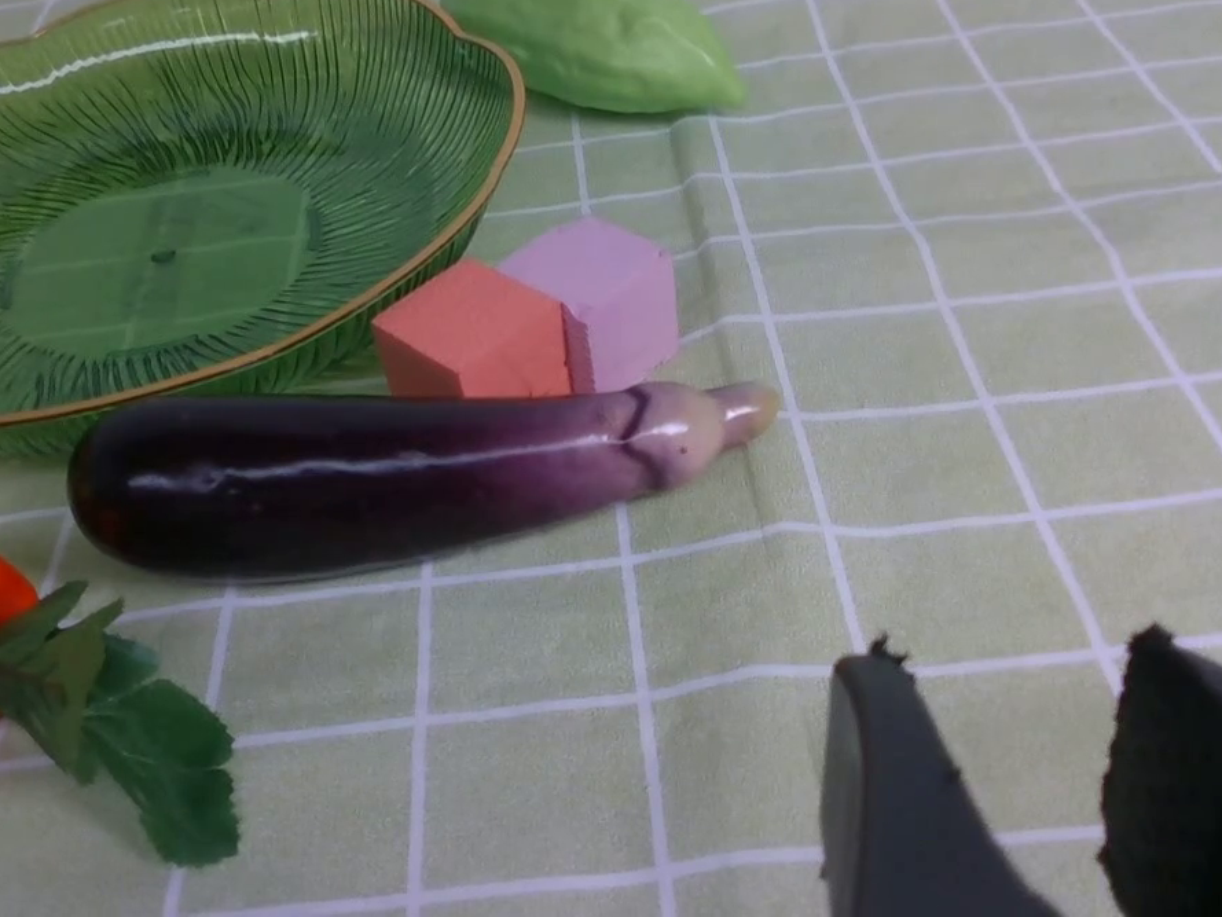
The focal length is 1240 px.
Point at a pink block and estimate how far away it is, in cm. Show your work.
Location: (601, 292)
Edge pixels: (555, 228), (664, 361)
Span in pixels = sqrt((664 - 555)^2 + (361 - 228)^2) = 172 px
True span: about 4.7 cm
Depth = focal length * true span / span in pixels = 1240 * 4.7 / 172 = 33.9 cm
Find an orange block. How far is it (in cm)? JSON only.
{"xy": [470, 334], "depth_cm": 30.7}
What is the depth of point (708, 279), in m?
0.365
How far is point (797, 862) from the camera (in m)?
0.232
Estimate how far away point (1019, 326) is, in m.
0.332
